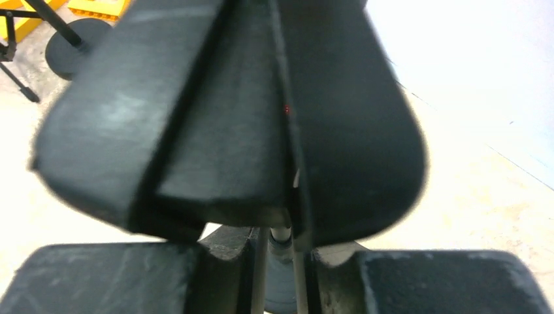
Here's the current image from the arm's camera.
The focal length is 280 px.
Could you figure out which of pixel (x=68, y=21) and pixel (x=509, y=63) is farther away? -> Pixel (x=68, y=21) is farther.
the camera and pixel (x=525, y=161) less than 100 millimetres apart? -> nope
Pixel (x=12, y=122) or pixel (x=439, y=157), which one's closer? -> Going with pixel (x=439, y=157).
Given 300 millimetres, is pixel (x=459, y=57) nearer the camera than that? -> nope
